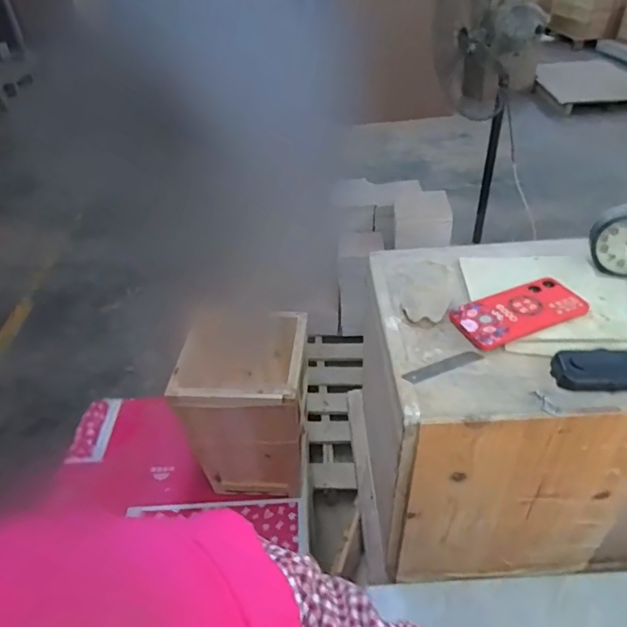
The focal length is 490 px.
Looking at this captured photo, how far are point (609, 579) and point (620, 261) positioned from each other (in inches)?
18.49

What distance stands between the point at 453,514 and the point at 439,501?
0.037 m

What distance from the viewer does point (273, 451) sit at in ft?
3.364

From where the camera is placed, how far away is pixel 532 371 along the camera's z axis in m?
0.567

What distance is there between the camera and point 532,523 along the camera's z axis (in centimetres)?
64.2

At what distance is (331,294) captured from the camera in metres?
1.945

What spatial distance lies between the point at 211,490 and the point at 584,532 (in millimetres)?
803

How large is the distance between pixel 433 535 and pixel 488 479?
14.5 cm

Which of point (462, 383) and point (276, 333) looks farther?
point (276, 333)

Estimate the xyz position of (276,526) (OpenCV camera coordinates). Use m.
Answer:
(-0.083, 0.483, 1.101)

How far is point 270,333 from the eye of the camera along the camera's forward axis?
1111 mm

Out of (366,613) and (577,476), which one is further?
(577,476)

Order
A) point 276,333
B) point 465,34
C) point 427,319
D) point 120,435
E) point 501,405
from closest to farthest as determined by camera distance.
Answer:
point 501,405 → point 427,319 → point 276,333 → point 120,435 → point 465,34

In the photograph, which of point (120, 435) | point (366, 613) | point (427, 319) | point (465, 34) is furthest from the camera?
point (465, 34)

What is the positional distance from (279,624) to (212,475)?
926 millimetres

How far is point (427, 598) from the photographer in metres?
0.697

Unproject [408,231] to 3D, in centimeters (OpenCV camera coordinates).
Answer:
(32.9, -28.5, 167.8)

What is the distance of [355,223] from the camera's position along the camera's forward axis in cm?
182.1

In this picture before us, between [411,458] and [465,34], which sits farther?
[465,34]

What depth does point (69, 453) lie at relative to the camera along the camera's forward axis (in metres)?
1.275

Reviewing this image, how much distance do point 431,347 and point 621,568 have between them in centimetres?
48.6

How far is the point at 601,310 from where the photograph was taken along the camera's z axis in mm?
626

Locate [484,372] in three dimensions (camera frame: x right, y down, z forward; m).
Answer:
(0.200, 0.070, 0.570)
